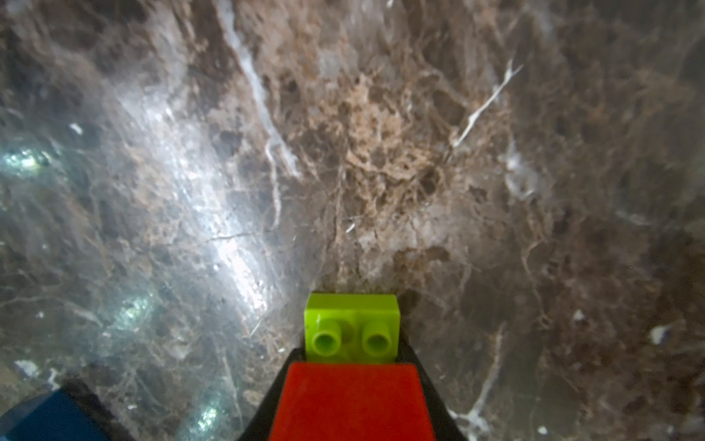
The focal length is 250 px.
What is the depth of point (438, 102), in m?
0.072
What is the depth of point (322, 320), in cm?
8.1
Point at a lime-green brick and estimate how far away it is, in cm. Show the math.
Location: (351, 323)
Endpoints: (305, 327), (399, 329)
Size in pixels = √((399 − 305)² + (329 − 327)²) = 94 px
Physical size ≈ 3.1 cm
Depth = focal length × physical size / size in pixels = 250 × 3.1 / 94 = 8.2 cm
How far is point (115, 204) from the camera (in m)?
0.084
